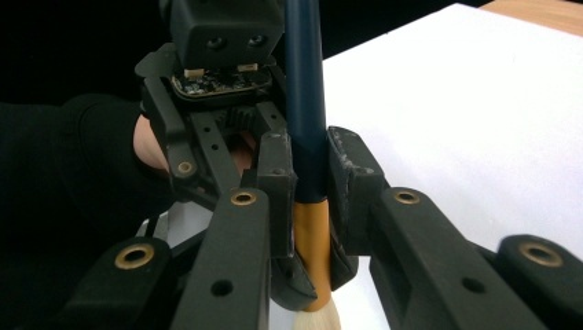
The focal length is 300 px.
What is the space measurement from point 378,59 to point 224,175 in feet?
1.190

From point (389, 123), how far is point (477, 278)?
0.948 ft

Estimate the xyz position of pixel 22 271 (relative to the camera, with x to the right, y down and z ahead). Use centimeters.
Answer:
(-23.9, 9.5, 26.4)

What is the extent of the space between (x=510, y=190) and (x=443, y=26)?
0.298m

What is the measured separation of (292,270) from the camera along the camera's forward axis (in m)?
0.104

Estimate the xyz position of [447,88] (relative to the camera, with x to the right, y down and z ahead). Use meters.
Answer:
(0.175, -0.085, 0.333)

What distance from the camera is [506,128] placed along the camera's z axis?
10.72 inches

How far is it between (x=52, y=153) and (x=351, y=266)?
0.240m

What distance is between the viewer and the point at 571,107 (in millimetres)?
267

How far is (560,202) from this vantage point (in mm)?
213

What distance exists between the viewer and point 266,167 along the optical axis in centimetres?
7.9

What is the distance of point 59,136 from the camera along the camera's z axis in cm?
22.2

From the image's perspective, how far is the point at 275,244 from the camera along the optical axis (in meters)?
0.082

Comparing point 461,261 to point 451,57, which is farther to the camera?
point 451,57

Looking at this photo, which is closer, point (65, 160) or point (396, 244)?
point (396, 244)

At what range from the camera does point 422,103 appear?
1.077 feet

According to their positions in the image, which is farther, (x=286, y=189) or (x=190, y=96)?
(x=190, y=96)
